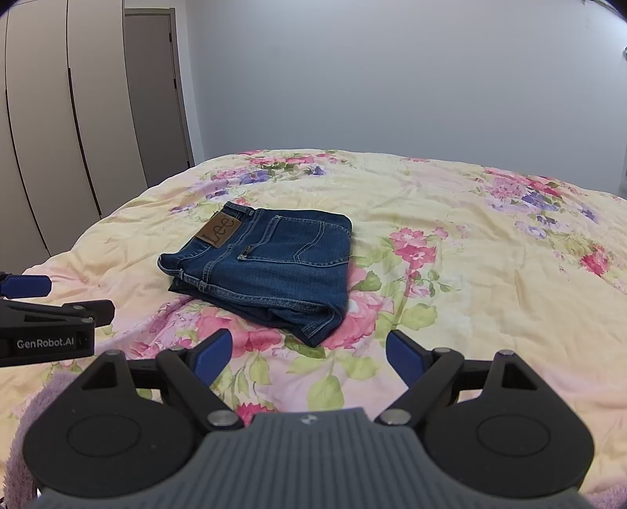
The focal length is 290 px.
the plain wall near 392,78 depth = 168 cm
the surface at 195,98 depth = 268 cm
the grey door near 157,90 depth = 229 cm
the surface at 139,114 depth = 218 cm
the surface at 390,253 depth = 48 cm
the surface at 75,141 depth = 130 cm
